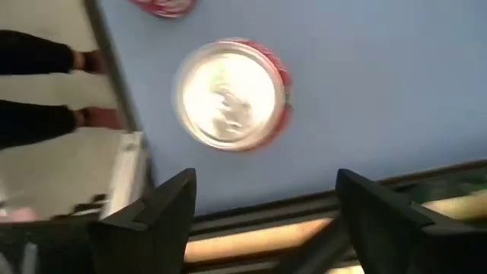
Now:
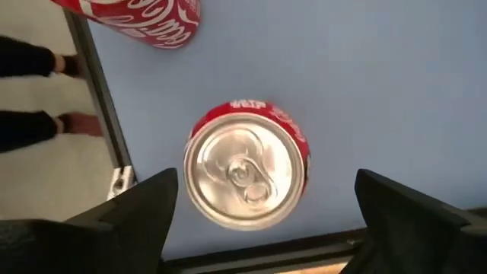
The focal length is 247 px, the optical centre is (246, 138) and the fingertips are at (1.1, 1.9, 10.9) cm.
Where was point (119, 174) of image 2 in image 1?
[129, 139]
